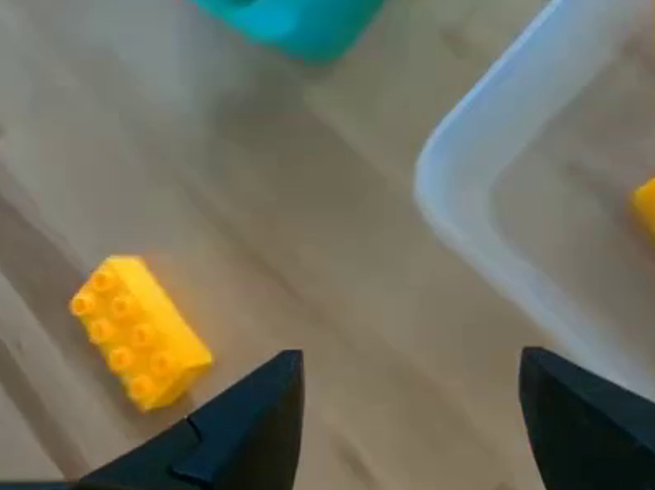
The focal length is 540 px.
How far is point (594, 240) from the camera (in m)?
0.193
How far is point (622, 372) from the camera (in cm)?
18.9
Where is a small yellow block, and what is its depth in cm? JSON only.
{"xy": [149, 343], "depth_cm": 23.0}
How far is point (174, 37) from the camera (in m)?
0.252
